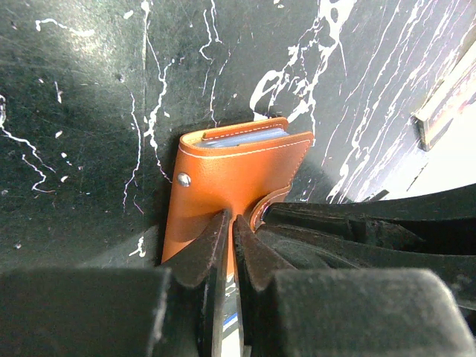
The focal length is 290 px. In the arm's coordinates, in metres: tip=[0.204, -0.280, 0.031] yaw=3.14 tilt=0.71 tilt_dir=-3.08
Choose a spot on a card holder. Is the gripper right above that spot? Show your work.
Card holder: at (239, 178)
Spot straight below the gripper: (208, 197)
Gap right in the image ≈ 0.007 m
Gap up in the image ≈ 0.023 m
Image right, in the arm's axes = (cos(yaw), sin(yaw)) = (cos(3.14), sin(3.14)) = (-1.000, 0.002)
Image up, in the arm's axes = (-sin(yaw), cos(yaw)) = (-0.002, -1.000)
Move = gap right × image right + gap up × image up = 0.007 × (-1.000, 0.002) + 0.023 × (-0.002, -1.000) = (-0.007, -0.023) m
Goal = tip + move = (0.204, -0.280) + (-0.007, -0.023) = (0.197, -0.303) m
Length of the move = √((-0.007)² + (-0.023)²) = 0.024 m
Lined up (within 0.02 m)? 0.024 ≥ 0.02, so no
